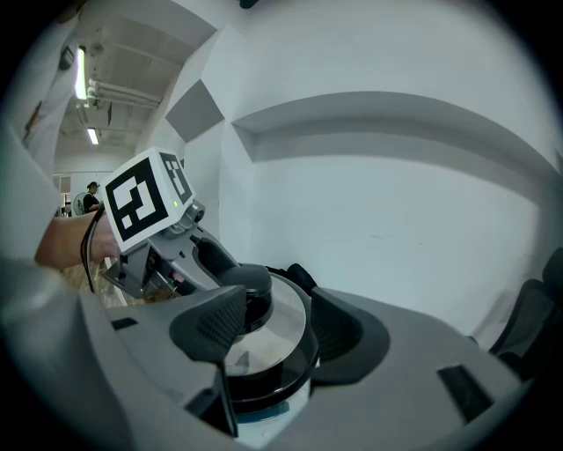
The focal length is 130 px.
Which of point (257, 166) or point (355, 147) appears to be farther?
point (257, 166)

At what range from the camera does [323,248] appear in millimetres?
514

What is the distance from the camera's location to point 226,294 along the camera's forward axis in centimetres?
7.4

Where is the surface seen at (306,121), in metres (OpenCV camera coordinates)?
(0.103, -0.414, 0.460)

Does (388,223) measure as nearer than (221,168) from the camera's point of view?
Yes

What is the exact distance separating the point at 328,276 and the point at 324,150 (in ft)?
1.661

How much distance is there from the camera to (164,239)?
0.315ft

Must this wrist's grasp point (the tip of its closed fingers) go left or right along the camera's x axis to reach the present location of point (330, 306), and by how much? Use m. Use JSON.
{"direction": "right", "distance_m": 0.036}

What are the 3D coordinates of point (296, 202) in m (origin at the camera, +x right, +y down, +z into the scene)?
(0.062, -0.086, 0.548)

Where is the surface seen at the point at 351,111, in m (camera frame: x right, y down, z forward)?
(0.243, -0.386, 0.348)

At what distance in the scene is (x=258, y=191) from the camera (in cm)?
63.2

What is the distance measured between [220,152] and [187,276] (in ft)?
1.732

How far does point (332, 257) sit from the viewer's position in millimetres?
501

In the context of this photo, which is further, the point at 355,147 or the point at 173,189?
the point at 355,147

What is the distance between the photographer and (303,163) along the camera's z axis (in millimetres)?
513

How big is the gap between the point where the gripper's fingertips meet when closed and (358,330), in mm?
74

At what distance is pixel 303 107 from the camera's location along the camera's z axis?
1.224 ft

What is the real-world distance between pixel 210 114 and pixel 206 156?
0.186 metres

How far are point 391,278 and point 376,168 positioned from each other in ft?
1.342

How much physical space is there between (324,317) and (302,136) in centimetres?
60.2

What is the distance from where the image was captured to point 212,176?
514 millimetres

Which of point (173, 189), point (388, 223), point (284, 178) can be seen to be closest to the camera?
point (173, 189)

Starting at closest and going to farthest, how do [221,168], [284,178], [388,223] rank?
[388,223]
[221,168]
[284,178]

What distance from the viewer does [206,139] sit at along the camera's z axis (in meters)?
0.519

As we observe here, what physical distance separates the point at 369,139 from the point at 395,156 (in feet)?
0.365

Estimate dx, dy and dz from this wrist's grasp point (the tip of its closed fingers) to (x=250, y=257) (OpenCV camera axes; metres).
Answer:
(-0.163, 0.138, 0.599)

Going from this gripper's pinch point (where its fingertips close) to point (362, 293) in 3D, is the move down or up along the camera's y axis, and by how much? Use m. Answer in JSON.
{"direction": "down", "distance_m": 0.234}
